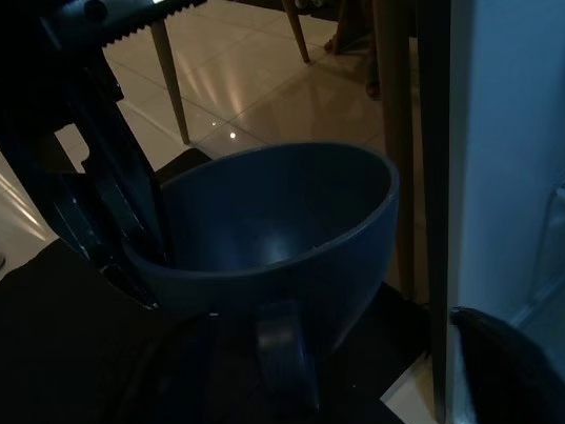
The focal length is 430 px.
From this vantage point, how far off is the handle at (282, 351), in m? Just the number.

0.094

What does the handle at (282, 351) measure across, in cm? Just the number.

1.1

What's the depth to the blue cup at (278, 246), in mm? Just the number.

192

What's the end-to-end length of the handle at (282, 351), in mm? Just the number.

26

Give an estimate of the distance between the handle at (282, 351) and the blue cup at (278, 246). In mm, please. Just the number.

101

